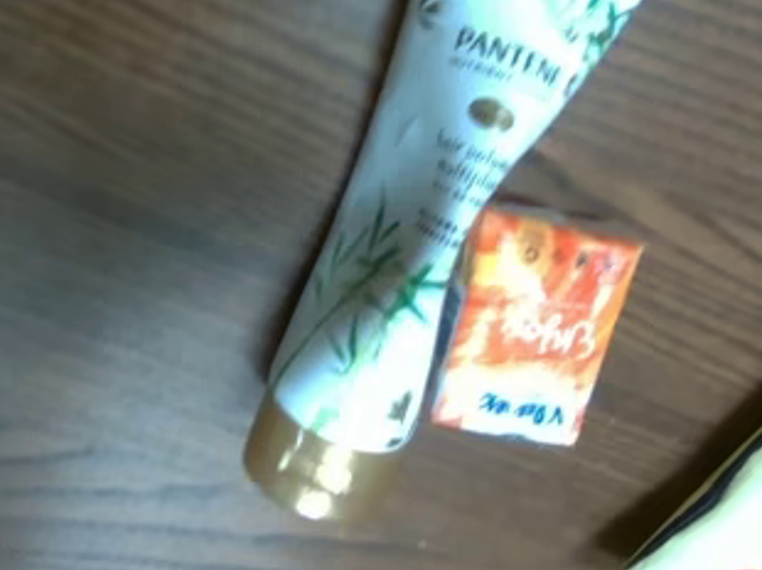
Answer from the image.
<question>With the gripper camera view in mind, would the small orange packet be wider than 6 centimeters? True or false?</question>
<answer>false</answer>
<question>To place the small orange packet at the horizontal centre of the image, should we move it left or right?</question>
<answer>left</answer>
